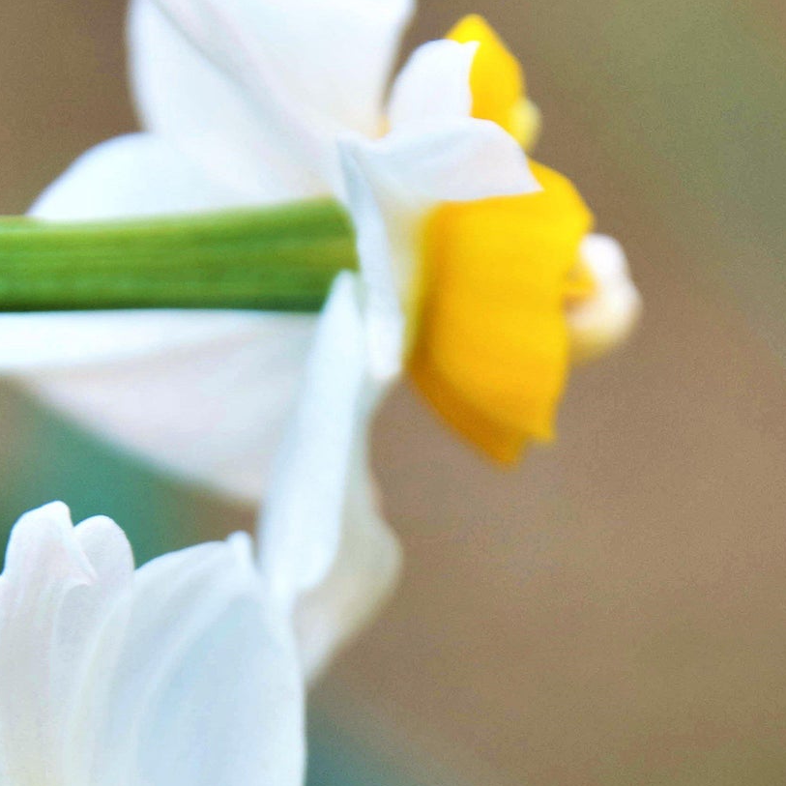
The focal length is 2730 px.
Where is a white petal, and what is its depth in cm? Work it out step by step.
Position in the image: (331, 492)
Opposite edges: (311, 677), (341, 274)
Apparent size = sqrt((341 - 311)**2 + (677 - 274)**2) = 404 px
Physical size ~ 1.7 cm
Depth = focal length * physical size / apparent size = 2730 * 1.7 / 404 = 11.5 cm
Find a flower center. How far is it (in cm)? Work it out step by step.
Position in the image: (504, 285)
Opposite edges: (500, 458), (507, 48)
Apparent size = sqrt((507 - 500)**2 + (458 - 48)**2) = 410 px
Physical size ~ 1.8 cm
Depth = focal length * physical size / apparent size = 2730 * 1.8 / 410 = 12.0 cm
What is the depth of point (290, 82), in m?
0.118
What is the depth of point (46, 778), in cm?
10.6
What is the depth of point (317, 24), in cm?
11.7
